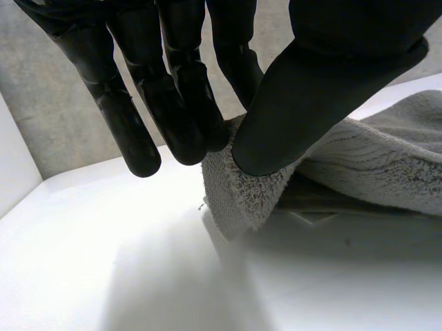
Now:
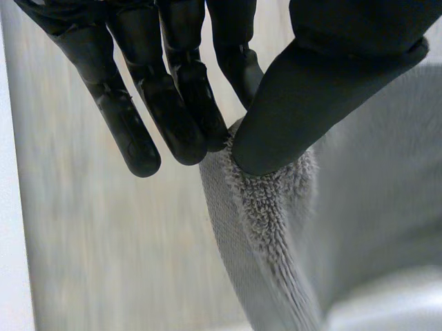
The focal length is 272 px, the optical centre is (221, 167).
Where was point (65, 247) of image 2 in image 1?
[28, 70]
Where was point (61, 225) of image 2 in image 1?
[17, 49]
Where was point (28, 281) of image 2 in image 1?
[3, 99]
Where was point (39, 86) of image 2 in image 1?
out of view
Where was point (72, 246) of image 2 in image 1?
[35, 69]
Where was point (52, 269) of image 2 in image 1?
[22, 91]
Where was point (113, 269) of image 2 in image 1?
[78, 88]
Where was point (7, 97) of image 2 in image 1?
out of view
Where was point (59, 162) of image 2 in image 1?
out of view
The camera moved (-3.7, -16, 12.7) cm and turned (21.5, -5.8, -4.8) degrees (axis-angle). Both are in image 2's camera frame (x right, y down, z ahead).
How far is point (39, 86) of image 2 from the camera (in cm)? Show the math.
In image 1: out of view, so can't triangulate
Depth: about 51.9 cm
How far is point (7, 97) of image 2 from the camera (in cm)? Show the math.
In image 1: out of view, so can't triangulate
Depth: about 49.4 cm
